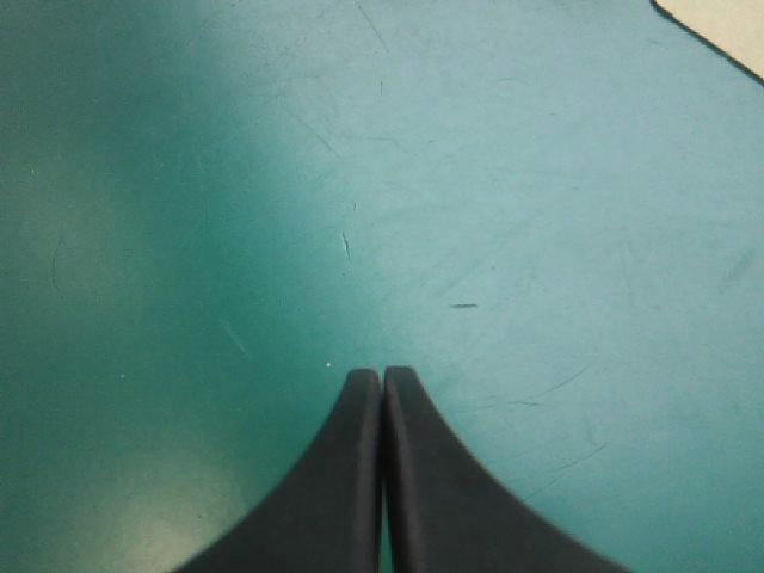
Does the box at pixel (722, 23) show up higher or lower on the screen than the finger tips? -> higher
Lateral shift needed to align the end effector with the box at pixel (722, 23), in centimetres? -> right: 14 centimetres
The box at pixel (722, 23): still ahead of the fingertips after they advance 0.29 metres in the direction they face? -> no
